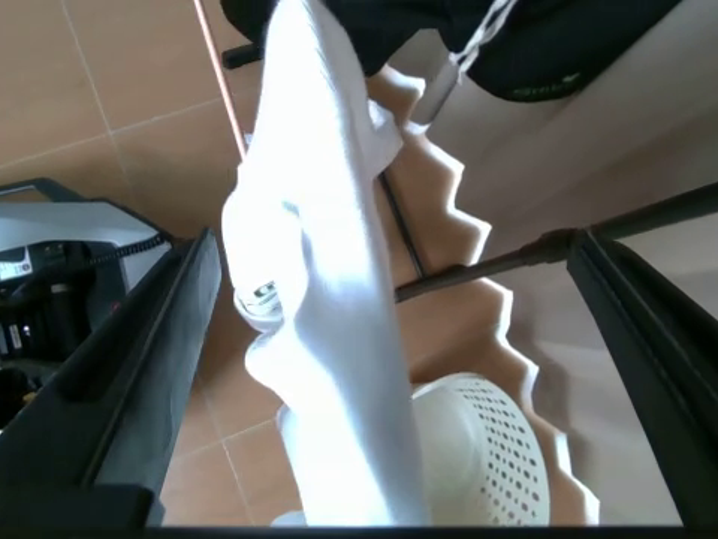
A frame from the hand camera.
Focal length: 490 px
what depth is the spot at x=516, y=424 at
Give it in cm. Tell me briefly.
The spot at x=516, y=424 has a depth from the camera of 110.2 cm.
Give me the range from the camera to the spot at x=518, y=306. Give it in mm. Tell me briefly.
Seen from the camera, the spot at x=518, y=306 lies at a depth of 1249 mm.
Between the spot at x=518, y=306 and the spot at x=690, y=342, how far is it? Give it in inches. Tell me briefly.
The straight-line distance between the spot at x=690, y=342 and the spot at x=518, y=306 is 47.4 in.
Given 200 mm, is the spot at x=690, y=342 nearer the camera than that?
Yep.
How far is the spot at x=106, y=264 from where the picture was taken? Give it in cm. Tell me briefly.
The spot at x=106, y=264 lies at roughly 93.0 cm from the camera.
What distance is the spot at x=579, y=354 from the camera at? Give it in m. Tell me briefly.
The distance from the camera to the spot at x=579, y=354 is 1.032 m.
